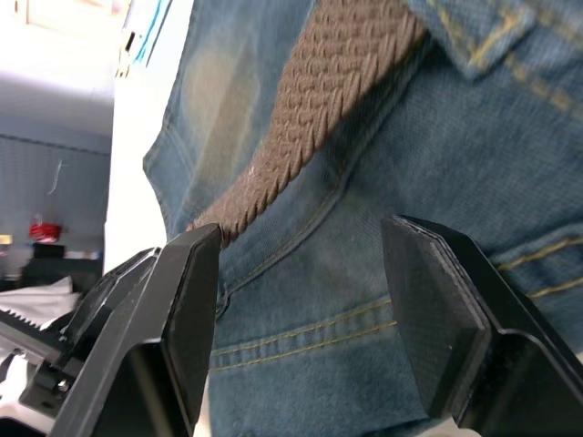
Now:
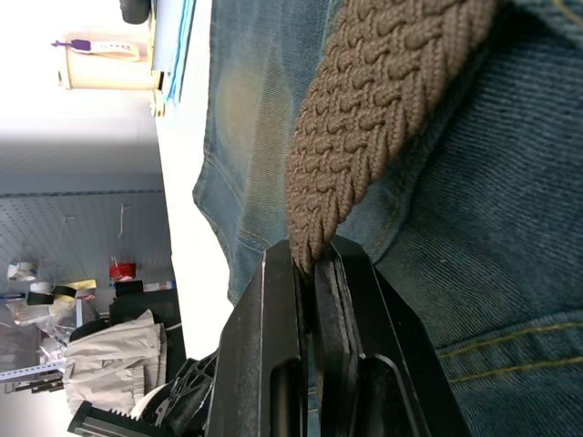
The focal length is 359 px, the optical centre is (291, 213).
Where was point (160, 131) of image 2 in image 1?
[118, 92]
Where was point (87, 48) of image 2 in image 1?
out of view
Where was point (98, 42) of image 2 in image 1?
out of view
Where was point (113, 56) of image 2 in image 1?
[82, 3]
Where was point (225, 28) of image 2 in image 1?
[209, 6]
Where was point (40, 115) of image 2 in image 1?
out of view
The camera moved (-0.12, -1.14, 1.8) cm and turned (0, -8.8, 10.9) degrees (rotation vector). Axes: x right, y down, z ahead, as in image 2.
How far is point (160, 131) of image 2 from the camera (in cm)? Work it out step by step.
Same point in image 1: (118, 92)
Lens distortion: small
Without the rotation = (118, 92) rotated by (0, 8.8, -10.9) degrees = (163, 127)
Shift in y = 127 - 131 = -4 px, too small to triangulate
Estimated depth ≈ 81.0 cm
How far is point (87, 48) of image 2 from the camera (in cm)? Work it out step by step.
Same point in image 1: out of view, so can't triangulate
Estimated depth ≈ 66.2 cm
